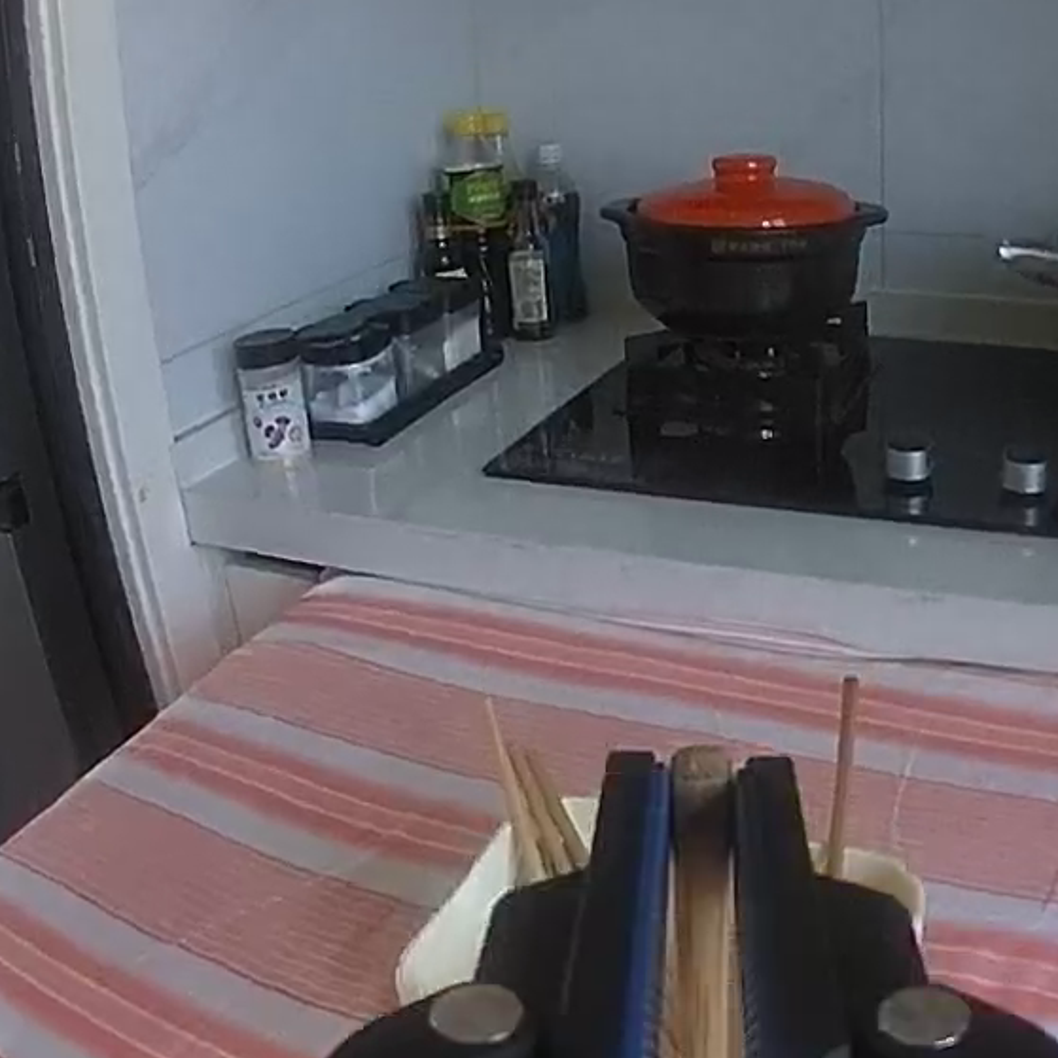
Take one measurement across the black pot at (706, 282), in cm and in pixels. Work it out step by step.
Actual span ≈ 19.4 cm
Opposite edges: (628, 270), (855, 271)
Apparent span = √((855 - 628)² + (271 - 270)²) = 227 px
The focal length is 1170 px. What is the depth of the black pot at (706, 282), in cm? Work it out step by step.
Distance = focal length · actual span / apparent span = 1170 · 19.4 / 227 = 100.0 cm
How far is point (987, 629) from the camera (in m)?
0.715
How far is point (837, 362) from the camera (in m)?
1.008
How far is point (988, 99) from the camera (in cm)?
113.7
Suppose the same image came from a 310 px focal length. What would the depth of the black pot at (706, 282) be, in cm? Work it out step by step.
Distance = focal length · actual span / apparent span = 310 · 19.4 / 227 = 26.5 cm
